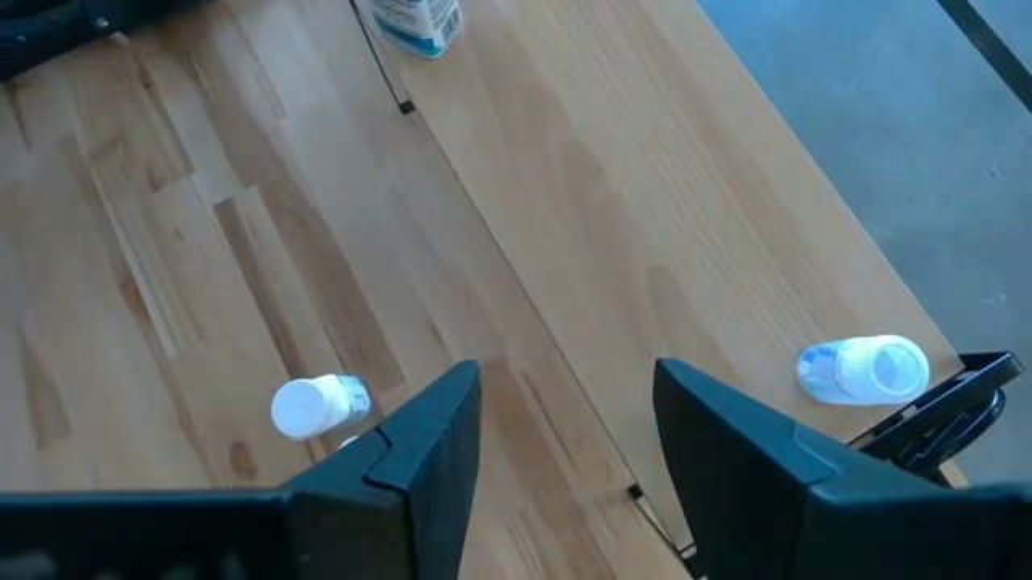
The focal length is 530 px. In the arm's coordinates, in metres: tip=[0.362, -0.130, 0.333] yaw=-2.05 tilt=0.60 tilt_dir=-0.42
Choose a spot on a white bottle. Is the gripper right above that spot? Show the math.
White bottle: pixel (868, 369)
Going straight down, the gripper lands at: (554, 408)
Gap right in the picture ≈ 0.142 m
Gap up in the picture ≈ 0.014 m
Picture right, in the arm's axes = (cos(yaw), sin(yaw)) = (cos(-2.05), sin(-2.05)) = (-0.461, -0.887)
Picture up, in the arm's axes = (-sin(yaw), cos(yaw)) = (0.887, -0.461)
Move = gap right × picture right + gap up × picture up = 0.142 × (-0.461, -0.887) + 0.014 × (0.887, -0.461) = (-0.053, -0.132) m
Goal = tip + move = (0.362, -0.130) + (-0.053, -0.132) = (0.309, -0.262) m
Distance to move = √((-0.053)² + (-0.132)²) = 0.142 m
Lined up (within 0.02 m)? 0.142 ≥ 0.02, so no
